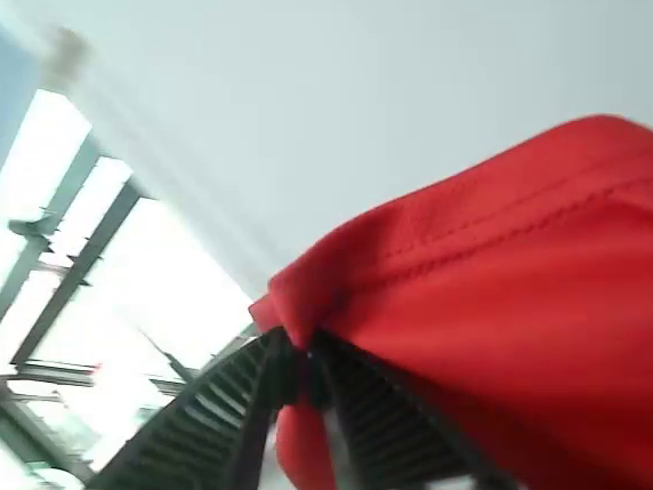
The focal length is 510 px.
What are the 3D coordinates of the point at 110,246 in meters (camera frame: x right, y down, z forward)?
(-0.467, 0.003, 1.118)

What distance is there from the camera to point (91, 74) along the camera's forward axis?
63.7 cm

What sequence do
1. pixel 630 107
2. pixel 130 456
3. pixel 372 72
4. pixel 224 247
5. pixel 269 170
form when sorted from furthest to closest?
pixel 224 247
pixel 269 170
pixel 372 72
pixel 630 107
pixel 130 456

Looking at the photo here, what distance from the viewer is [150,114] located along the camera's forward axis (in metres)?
0.628

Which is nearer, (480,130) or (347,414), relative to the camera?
(347,414)

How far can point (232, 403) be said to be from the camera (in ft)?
0.329

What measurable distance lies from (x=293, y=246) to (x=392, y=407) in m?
0.524

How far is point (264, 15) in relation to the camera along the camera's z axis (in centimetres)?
53.9

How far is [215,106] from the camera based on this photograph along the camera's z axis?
1.948 feet

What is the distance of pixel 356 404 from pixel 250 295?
578 millimetres

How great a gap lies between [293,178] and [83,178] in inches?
21.63

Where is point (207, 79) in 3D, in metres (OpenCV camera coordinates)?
(-0.135, -0.187, 0.586)

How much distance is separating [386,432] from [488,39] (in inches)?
17.96

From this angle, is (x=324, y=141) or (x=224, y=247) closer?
(x=324, y=141)

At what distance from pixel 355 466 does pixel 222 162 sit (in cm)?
56.4

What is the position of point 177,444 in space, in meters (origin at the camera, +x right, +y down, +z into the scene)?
(-0.026, 0.034, 0.089)

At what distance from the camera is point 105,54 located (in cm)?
62.1

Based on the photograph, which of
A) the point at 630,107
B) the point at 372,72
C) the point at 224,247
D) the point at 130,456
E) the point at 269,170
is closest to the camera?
the point at 130,456

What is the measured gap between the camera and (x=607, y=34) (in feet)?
1.422

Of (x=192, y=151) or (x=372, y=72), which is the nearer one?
(x=372, y=72)

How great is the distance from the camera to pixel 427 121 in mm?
511

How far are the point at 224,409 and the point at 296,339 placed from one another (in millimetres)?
35

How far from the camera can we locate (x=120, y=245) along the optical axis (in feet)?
3.626
